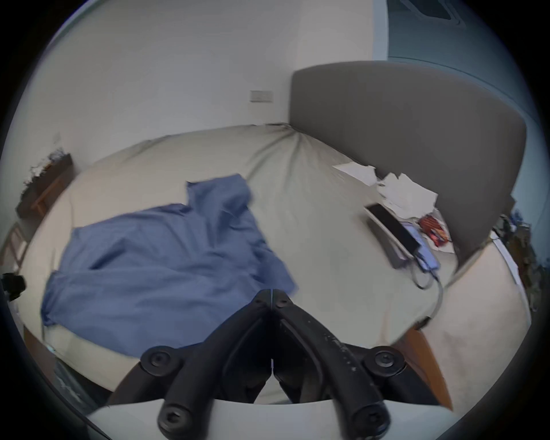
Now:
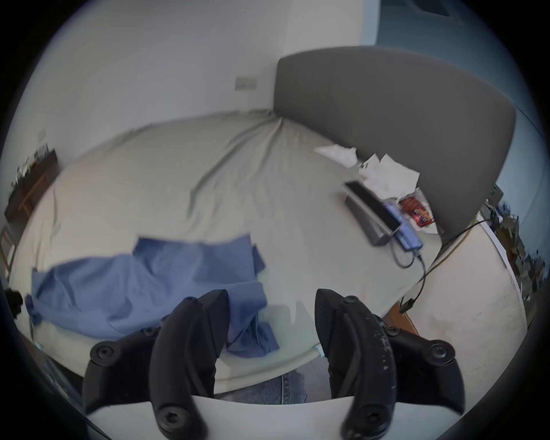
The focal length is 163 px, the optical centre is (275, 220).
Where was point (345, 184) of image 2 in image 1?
[368, 206]
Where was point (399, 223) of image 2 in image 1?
[418, 244]
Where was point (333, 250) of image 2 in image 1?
[358, 272]
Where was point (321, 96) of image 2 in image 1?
[338, 112]
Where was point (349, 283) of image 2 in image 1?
[372, 304]
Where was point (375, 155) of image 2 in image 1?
[392, 174]
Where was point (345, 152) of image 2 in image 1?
[364, 170]
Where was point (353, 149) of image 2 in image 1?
[371, 168]
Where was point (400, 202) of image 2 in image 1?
[419, 222]
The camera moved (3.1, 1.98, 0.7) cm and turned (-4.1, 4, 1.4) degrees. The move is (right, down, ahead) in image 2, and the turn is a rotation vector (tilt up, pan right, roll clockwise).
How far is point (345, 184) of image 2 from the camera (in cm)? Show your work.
In image 1: (368, 206)
Lens distortion: too large to triangulate
Depth ≈ 34.0 cm
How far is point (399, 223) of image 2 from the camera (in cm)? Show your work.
In image 1: (418, 244)
Lens distortion: too large to triangulate
Depth ≈ 28.2 cm
